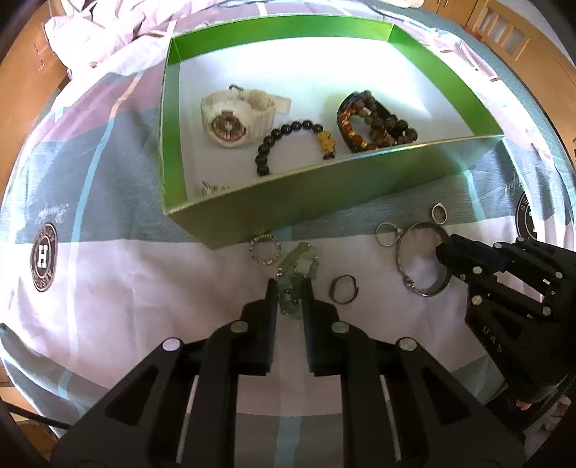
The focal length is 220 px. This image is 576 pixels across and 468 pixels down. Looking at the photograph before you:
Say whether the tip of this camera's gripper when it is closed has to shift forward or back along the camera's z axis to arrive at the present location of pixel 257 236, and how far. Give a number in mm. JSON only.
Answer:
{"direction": "forward", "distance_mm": 19}

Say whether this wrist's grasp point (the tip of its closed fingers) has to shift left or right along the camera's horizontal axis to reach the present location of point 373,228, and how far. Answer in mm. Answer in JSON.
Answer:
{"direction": "right", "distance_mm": 64}

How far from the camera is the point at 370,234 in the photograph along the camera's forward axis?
0.156 m

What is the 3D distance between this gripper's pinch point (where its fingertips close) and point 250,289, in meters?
0.027

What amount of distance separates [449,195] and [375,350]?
0.591 feet

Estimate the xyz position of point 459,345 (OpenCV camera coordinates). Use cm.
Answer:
(14.9, 10.1, 12.9)

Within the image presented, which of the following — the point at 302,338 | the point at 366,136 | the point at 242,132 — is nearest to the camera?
the point at 302,338

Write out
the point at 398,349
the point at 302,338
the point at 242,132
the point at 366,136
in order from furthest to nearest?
the point at 366,136
the point at 242,132
the point at 302,338
the point at 398,349

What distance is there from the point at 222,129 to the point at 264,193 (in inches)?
3.77

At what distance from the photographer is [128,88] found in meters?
0.204

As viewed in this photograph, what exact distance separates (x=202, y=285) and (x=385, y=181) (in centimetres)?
14.0

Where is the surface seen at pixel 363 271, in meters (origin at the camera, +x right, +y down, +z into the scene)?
(0.053, 0.030, 0.147)

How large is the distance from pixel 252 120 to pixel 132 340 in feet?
0.623

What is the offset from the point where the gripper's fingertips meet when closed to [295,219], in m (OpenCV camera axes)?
(0.005, -0.041, 0.013)

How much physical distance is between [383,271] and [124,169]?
0.798ft

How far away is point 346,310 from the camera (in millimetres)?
139

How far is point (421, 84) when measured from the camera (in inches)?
7.57

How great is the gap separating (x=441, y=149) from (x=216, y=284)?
17.0cm

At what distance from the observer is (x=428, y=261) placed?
15.1 cm

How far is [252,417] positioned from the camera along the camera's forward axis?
0.365 ft

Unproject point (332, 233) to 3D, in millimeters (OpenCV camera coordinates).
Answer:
(31, 3, 154)

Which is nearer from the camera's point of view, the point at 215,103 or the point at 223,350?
the point at 223,350

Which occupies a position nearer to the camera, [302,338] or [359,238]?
[302,338]

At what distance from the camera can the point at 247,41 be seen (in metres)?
0.169

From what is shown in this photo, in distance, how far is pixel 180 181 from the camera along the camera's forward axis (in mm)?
113

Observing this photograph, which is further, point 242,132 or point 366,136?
point 366,136

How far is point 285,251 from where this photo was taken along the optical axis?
0.490 ft
